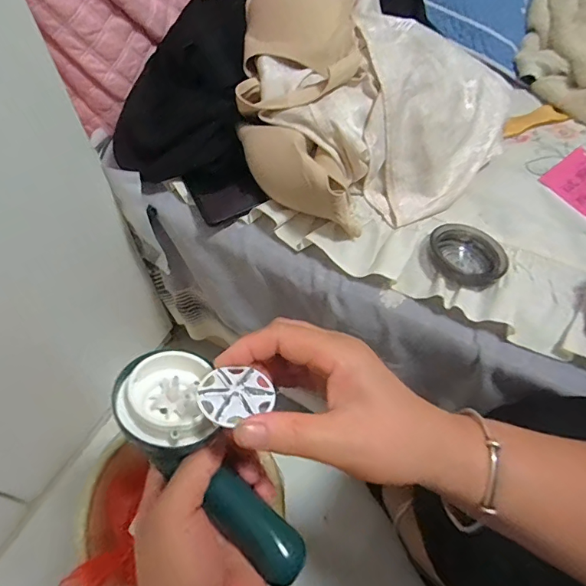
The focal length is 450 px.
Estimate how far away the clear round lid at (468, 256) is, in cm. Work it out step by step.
Edges: (429, 256), (507, 256)
Real size ≈ 7.6 cm
Size in pixels = 507 - 429 = 78 px
Depth = focal length * real size / size in pixels = 450 * 7.6 / 78 = 43.8 cm
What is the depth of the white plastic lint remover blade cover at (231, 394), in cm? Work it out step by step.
Edges: (196, 396), (276, 396)
Real size ≈ 4.7 cm
Size in pixels = 276 - 196 = 80 px
Depth = focal length * real size / size in pixels = 450 * 4.7 / 80 = 26.4 cm
